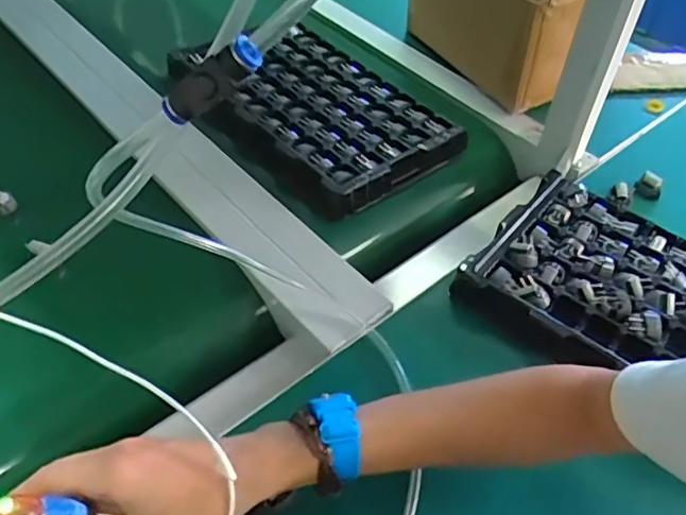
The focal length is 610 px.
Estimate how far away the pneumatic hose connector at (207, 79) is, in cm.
25.0
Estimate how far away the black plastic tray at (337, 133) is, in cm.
74.8
